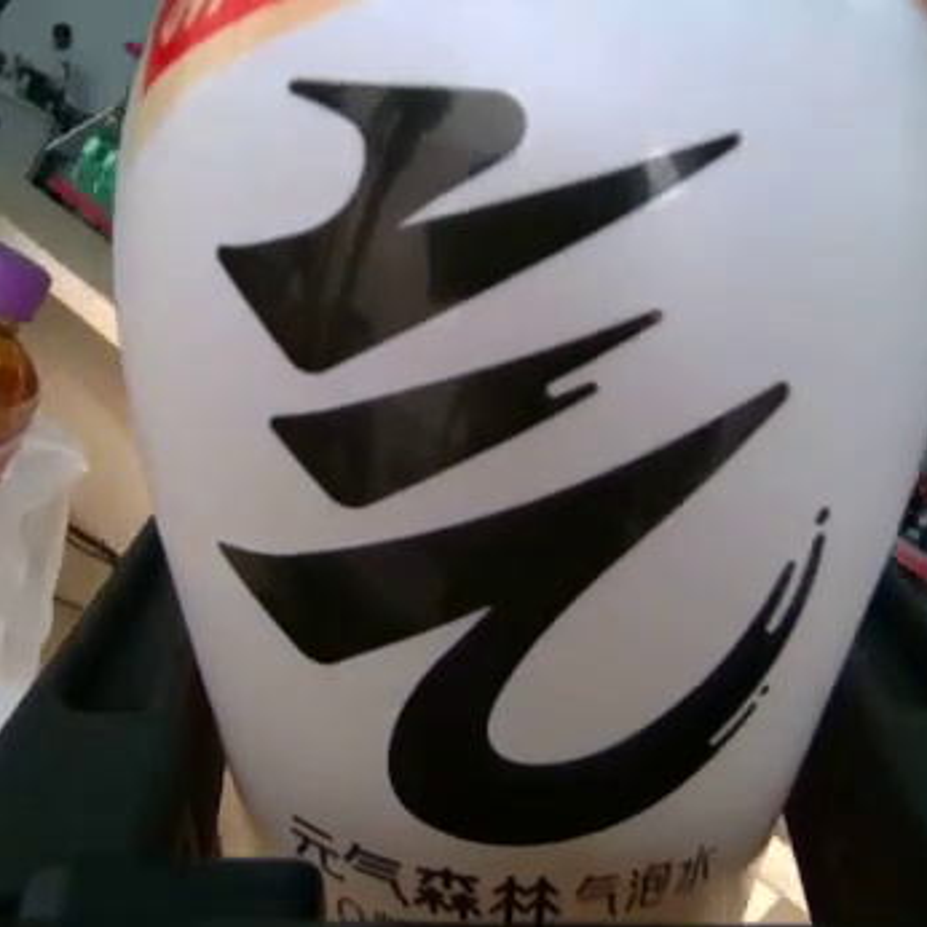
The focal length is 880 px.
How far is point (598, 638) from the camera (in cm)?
6.5
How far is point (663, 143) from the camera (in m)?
0.05
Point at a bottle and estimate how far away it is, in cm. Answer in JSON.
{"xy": [537, 456], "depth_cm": 5.9}
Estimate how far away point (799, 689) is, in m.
0.07
